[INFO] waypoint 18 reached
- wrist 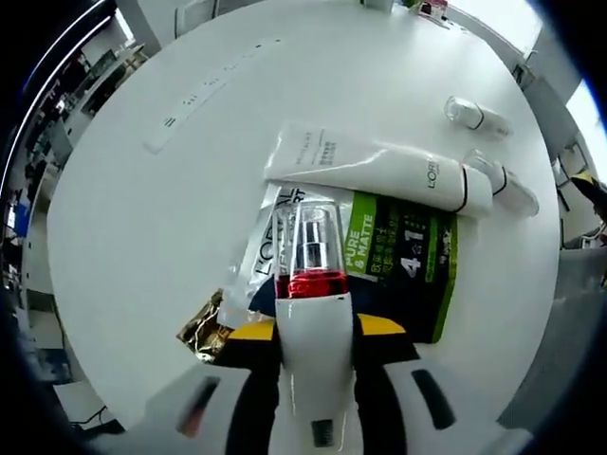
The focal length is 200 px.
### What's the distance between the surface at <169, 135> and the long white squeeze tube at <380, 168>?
0.235 m.

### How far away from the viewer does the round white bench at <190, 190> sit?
0.157 m.

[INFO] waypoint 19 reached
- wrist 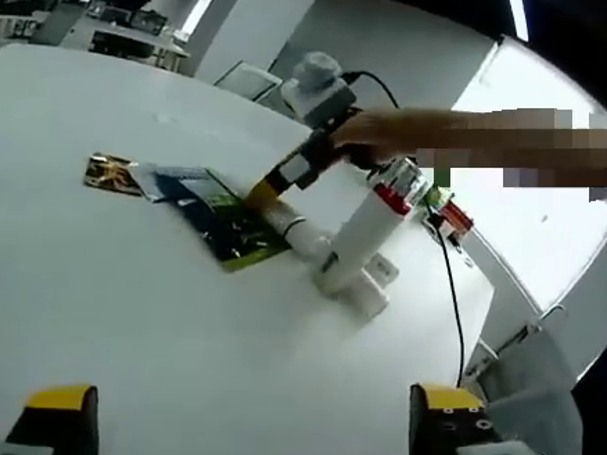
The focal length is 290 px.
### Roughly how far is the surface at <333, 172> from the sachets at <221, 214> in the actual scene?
0.588 m.

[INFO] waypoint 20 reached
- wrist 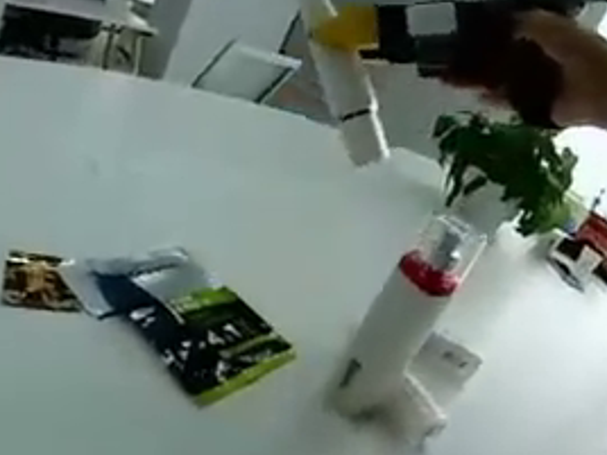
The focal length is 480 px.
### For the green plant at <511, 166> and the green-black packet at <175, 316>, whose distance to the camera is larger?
The green plant.

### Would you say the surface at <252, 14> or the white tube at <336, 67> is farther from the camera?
The surface at <252, 14>.

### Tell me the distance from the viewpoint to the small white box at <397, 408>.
0.359 m.

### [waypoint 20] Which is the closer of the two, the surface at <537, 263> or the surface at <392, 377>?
The surface at <392, 377>.

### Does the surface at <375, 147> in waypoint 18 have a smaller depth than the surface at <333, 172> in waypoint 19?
Yep.

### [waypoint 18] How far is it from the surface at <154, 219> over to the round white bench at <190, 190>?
0.049 m.

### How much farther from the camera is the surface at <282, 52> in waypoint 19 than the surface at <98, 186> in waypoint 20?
2.900 m.

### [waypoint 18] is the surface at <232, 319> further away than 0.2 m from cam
Nope.

